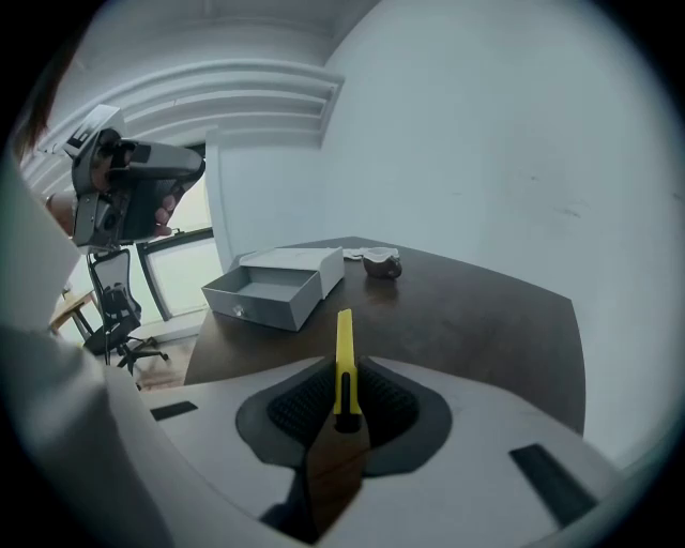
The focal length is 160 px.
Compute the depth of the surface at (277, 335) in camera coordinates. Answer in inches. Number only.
9.7
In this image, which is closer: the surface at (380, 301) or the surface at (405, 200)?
surface at (380, 301)
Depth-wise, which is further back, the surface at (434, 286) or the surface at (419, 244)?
surface at (419, 244)
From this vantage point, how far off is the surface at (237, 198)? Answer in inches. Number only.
48.4
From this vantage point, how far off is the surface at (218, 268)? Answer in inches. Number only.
60.8
